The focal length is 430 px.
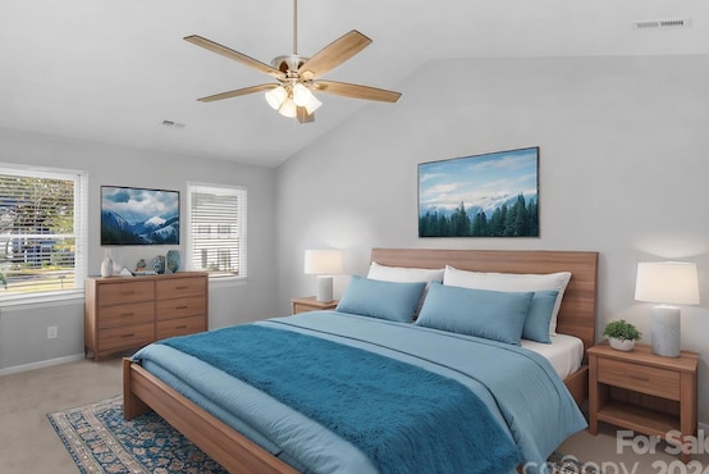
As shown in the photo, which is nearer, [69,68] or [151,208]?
[69,68]

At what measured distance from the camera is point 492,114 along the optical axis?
149 inches

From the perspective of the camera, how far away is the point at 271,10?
3.04 meters

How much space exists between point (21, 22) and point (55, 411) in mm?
2742

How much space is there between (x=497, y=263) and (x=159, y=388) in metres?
2.74

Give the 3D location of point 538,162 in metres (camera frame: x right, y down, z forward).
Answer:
(1.48, -0.61, 3.53)

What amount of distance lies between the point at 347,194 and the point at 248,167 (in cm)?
161

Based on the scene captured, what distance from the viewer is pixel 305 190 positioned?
18.2ft

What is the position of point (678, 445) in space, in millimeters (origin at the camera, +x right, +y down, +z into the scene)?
(1905, 1222, 2610)

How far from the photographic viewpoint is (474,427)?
1876 millimetres

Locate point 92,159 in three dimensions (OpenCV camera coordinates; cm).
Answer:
(-275, -81, 440)

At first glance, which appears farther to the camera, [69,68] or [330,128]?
[330,128]

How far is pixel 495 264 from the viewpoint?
12.2 ft

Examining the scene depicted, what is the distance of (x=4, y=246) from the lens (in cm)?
393

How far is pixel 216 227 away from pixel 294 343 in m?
3.19

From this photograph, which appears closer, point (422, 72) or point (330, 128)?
point (422, 72)

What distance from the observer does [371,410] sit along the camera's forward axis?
1815 millimetres

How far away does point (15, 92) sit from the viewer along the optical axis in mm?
3432

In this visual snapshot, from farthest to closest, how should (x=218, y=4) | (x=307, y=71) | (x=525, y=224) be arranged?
(x=525, y=224), (x=218, y=4), (x=307, y=71)

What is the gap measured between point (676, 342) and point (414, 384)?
1829mm

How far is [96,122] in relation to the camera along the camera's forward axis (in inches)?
160

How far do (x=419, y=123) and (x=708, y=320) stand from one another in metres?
2.75

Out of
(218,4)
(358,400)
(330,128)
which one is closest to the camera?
(358,400)
